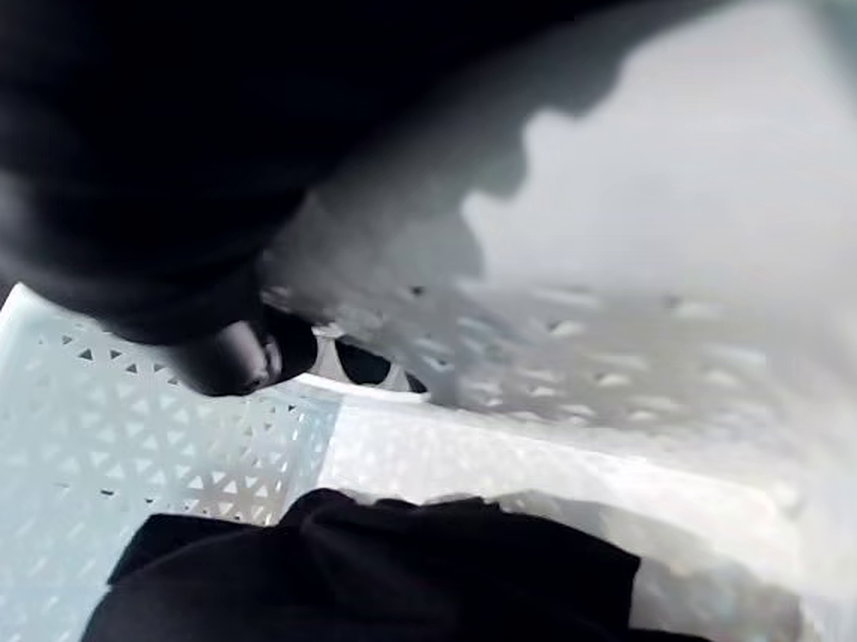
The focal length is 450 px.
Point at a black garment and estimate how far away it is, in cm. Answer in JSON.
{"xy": [391, 572], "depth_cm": 15.3}
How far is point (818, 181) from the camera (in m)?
0.072
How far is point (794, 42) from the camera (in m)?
0.065
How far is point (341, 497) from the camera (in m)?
0.242
